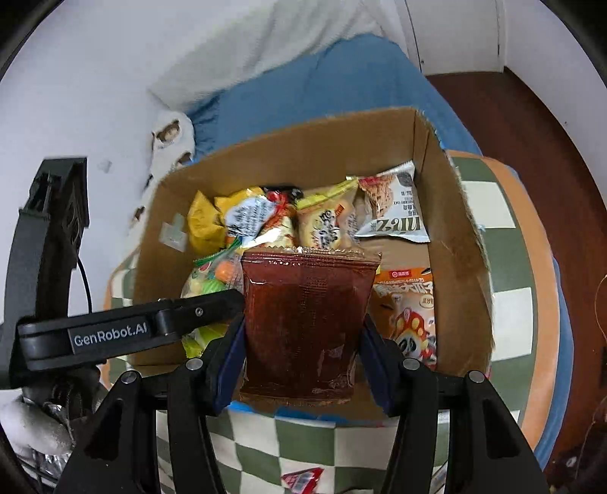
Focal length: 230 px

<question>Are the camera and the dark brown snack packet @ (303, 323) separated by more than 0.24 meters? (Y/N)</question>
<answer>N</answer>
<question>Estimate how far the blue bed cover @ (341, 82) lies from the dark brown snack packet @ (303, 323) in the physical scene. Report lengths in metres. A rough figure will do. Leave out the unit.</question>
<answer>1.05</answer>
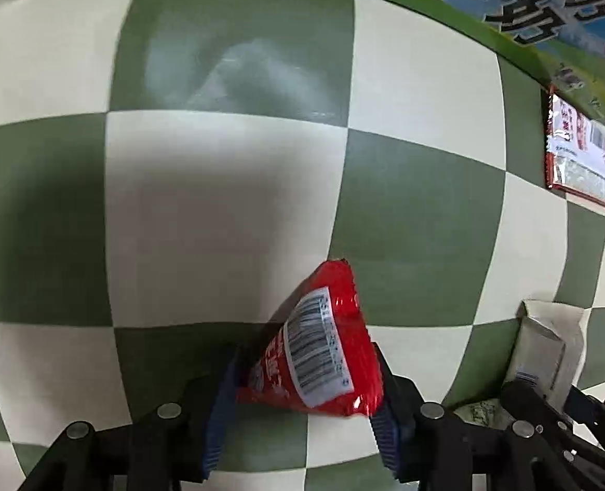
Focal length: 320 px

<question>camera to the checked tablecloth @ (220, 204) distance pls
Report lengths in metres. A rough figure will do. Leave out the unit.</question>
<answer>0.09</answer>
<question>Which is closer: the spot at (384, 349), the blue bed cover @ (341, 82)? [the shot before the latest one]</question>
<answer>spot at (384, 349)</answer>
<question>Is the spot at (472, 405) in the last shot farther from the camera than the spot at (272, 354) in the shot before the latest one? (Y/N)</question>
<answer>Y</answer>
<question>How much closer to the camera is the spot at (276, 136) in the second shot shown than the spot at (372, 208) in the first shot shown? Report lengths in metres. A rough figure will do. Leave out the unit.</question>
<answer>0.13</answer>
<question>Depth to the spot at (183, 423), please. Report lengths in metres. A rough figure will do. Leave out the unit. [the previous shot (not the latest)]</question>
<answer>0.05</answer>
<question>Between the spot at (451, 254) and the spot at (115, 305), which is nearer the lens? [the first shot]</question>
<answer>spot at (451, 254)</answer>
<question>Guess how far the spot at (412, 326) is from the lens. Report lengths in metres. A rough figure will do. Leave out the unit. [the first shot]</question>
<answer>0.20</answer>
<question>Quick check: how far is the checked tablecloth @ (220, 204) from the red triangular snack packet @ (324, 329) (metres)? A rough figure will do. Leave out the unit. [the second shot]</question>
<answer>0.05</answer>
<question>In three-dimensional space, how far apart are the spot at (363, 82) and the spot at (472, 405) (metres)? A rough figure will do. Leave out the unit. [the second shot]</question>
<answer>0.16</answer>
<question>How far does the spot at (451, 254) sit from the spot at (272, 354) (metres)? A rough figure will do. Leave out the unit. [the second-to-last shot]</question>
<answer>0.16</answer>
